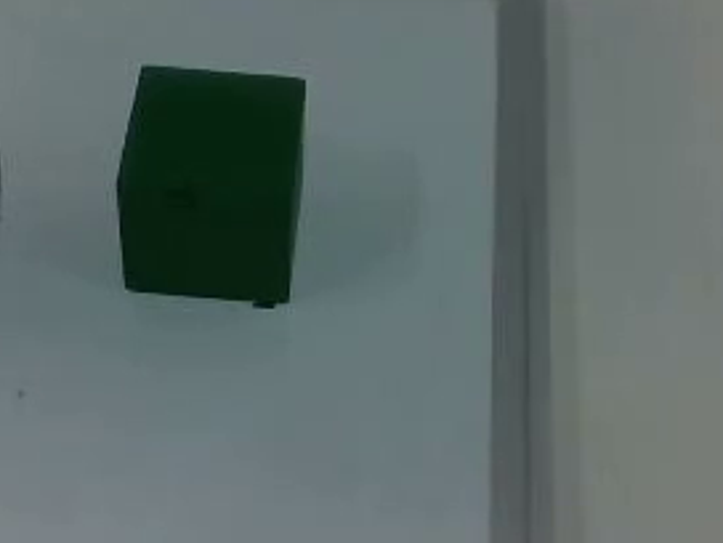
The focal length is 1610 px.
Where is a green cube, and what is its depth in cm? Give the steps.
Position in the image: (208, 182)
Edge pixels: (198, 292), (220, 73)
Size in the image = sqrt((220 - 198)^2 + (292 - 73)^2) = 220 px
True size: about 6.5 cm
Depth = focal length * true size / size in the image = 1610 * 6.5 / 220 = 47.6 cm
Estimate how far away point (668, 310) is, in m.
0.486
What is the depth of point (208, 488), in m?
0.441
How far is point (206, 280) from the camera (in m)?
0.478
